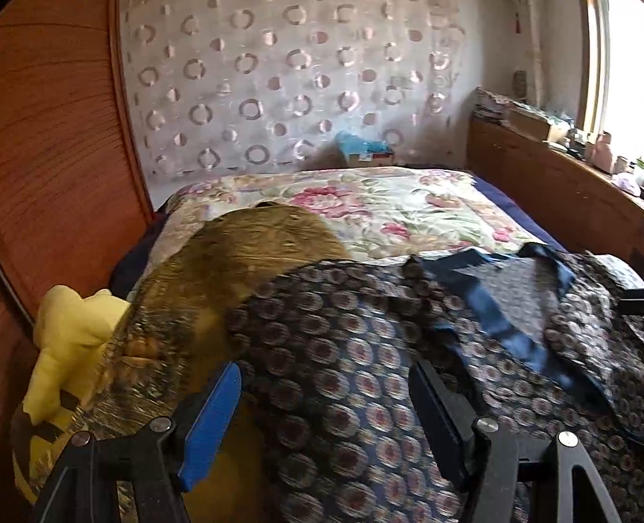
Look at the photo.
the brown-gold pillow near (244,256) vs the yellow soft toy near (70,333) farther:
The yellow soft toy.
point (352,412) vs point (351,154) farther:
Point (351,154).
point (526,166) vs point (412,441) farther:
Point (526,166).
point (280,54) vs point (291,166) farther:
Point (291,166).
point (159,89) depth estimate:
1.42 meters.
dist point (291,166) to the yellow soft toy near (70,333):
1.76 meters.
